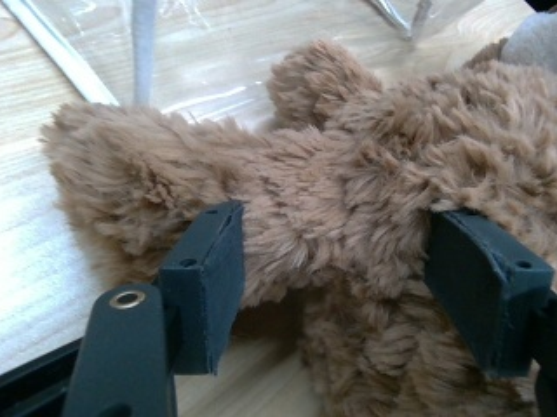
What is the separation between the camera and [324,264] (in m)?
0.111

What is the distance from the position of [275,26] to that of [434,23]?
16.3cm

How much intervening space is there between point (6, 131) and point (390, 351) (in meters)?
0.172

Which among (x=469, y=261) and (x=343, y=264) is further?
(x=343, y=264)

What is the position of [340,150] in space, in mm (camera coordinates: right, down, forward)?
(21, -19, 124)

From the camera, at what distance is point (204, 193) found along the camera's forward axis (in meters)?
0.109

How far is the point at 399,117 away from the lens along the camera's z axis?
10.7cm

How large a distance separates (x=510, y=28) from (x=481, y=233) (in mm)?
416

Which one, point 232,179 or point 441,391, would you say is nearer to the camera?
point 441,391

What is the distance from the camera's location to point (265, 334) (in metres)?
0.157

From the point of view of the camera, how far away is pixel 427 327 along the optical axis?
0.097 meters

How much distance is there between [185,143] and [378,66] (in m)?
0.204

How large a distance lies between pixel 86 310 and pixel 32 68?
0.118m

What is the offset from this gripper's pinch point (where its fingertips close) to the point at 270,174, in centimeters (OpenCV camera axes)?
(-1.8, -1.8, 0.6)

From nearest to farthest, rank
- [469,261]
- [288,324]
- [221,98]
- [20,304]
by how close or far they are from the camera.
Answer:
[469,261] < [20,304] < [288,324] < [221,98]

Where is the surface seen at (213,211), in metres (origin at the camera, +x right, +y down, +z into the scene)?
(-0.017, 0.001, 0.098)

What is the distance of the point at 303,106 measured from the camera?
18.0cm

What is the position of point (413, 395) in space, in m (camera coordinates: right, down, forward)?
(0.036, 0.050, 0.098)

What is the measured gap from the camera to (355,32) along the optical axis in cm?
28.5

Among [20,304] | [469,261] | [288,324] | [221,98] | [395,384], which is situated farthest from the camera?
[221,98]

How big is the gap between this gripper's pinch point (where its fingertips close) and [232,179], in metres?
0.034

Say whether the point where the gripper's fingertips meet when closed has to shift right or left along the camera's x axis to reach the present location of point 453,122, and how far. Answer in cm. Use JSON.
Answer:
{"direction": "right", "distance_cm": 3.0}

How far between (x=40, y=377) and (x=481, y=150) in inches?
4.00

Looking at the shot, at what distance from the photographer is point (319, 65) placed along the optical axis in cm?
17.2

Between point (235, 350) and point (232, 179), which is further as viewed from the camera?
point (235, 350)

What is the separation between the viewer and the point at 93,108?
122 millimetres

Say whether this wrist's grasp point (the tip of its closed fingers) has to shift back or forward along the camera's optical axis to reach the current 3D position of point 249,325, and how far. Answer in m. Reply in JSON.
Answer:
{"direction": "forward", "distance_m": 0.044}
